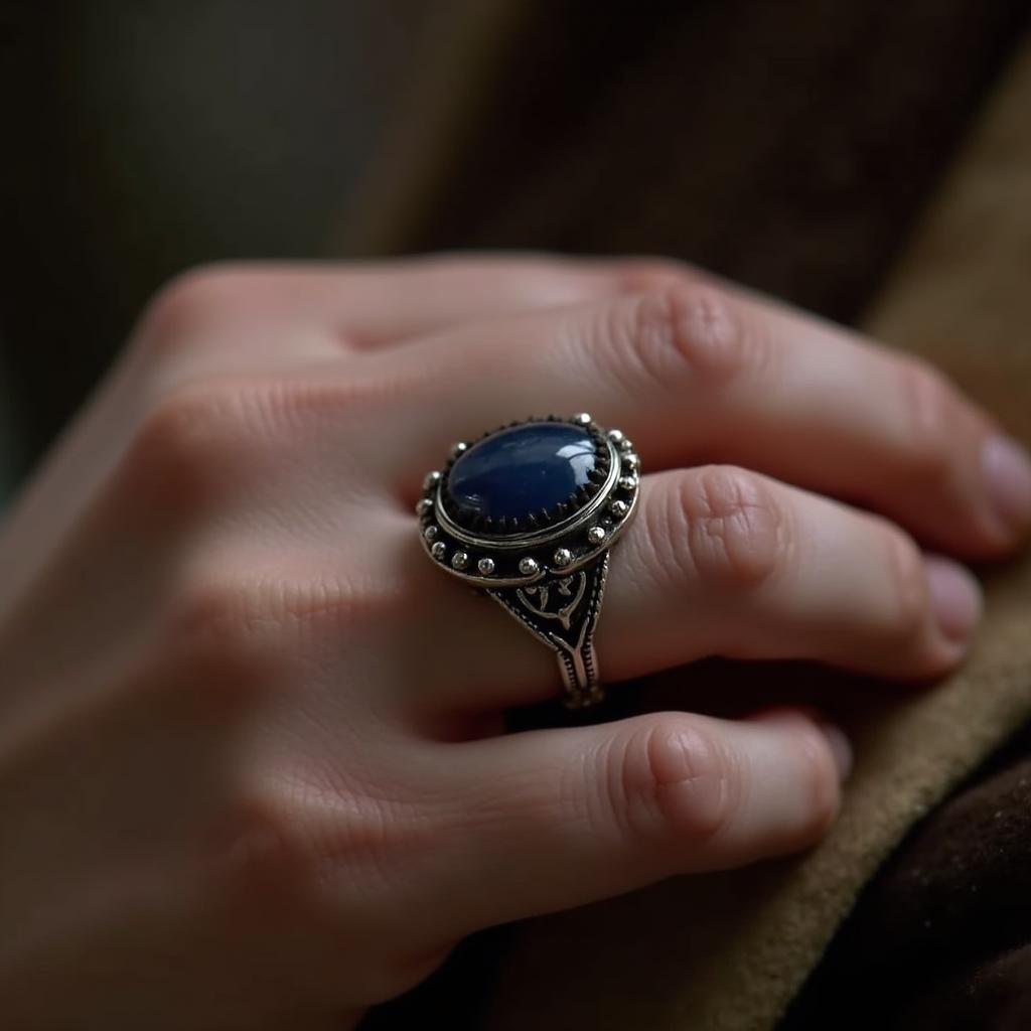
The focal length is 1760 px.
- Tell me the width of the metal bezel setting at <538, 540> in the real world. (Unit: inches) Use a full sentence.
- The breadth of the metal bezel setting at <538, 540> is about 0.5 inches.
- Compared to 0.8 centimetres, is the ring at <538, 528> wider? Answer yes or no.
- yes
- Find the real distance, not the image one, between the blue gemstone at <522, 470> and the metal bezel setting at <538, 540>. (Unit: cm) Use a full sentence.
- Taking depth into account, the blue gemstone at <522, 470> and the metal bezel setting at <538, 540> are 0.7 centimetres apart.
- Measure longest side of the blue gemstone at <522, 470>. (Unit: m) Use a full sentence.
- Lengthwise, the blue gemstone at <522, 470> comes in at around 0.013 metres.
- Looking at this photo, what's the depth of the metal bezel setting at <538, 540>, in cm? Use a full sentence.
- In camera coordinates, the metal bezel setting at <538, 540> has a depth of 14.9 centimetres.
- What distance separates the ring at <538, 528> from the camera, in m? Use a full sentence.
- The ring at <538, 528> has a depth from the camera of 0.150 metres.
